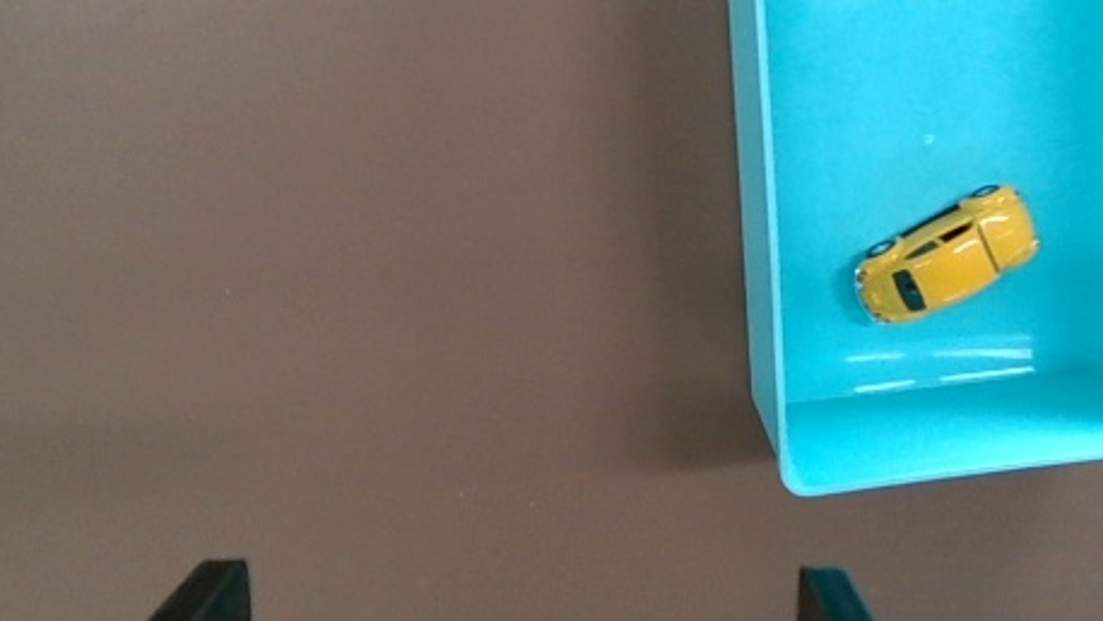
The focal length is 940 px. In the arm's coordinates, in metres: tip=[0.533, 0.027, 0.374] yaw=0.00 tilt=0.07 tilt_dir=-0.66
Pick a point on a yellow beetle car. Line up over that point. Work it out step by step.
Yellow beetle car: at (942, 258)
Where the gripper would land: (531, 249)
Gap right in the picture: about 0.227 m
Gap up in the picture: about -0.004 m
Picture right, in the arm's axes = (cos(yaw), sin(yaw)) = (cos(0.00), sin(0.00)) = (1.000, 0.000)
Picture up, in the arm's axes = (-sin(yaw), cos(yaw)) = (0.000, 1.000)
Move = gap right * picture right + gap up * picture up = 0.227 * (1.000, 0.000) + (-0.004) * (0.000, 1.000) = (0.227, -0.004) m
Goal = tip + move = (0.533, 0.027) + (0.227, -0.004) = (0.760, 0.023) m
Length of the move = sqrt(0.227^2 + (-0.004)^2) = 0.227 m
Lined up already (within 0.02 m)? 0.227 >= 0.02, so no
